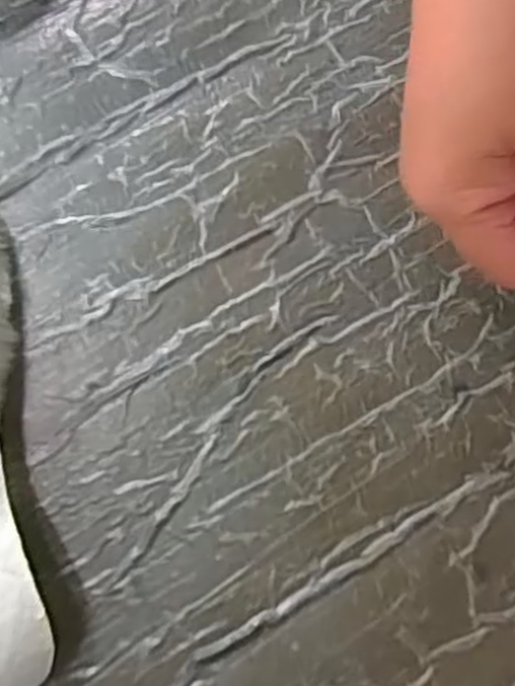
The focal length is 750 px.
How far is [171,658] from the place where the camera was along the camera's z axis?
318 mm

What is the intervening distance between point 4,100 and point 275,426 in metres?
0.186

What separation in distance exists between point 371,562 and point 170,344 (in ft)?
0.374

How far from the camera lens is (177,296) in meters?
0.322

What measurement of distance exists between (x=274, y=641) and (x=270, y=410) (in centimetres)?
8.1

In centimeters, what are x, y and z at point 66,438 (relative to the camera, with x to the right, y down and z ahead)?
(-7.4, 3.4, 32.6)

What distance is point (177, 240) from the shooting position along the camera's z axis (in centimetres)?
32.2

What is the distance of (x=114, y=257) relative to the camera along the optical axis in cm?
32.6

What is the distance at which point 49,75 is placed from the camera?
33.0 cm

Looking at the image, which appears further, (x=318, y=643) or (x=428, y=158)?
(x=318, y=643)

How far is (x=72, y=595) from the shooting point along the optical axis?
0.323m

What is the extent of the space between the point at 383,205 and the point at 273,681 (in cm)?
18.1

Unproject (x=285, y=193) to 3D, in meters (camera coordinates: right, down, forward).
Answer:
(0.012, -0.065, 0.316)

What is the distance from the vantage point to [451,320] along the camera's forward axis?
305mm

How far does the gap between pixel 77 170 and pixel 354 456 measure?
16.7 cm

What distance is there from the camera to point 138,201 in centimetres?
32.4

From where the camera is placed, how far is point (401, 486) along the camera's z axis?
1.009 ft

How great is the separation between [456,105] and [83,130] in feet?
0.599

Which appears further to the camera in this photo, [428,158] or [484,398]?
[484,398]

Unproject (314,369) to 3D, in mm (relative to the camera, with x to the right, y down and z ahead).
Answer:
(24, 8, 313)
